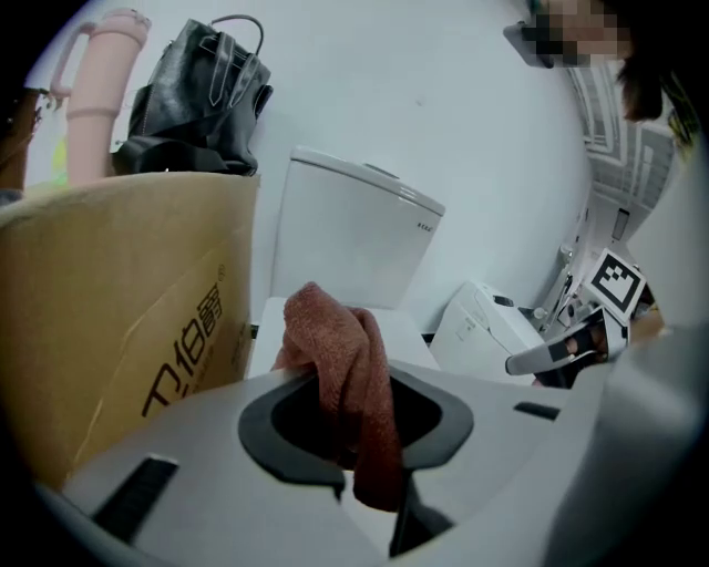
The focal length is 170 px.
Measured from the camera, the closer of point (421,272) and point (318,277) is point (318,277).
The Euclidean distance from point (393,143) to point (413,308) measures seventy-two centimetres.
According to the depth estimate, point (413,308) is eighty-three centimetres from the camera.
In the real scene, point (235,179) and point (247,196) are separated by ten centimetres, point to point.
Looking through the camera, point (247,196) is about thirty-three centimetres away.
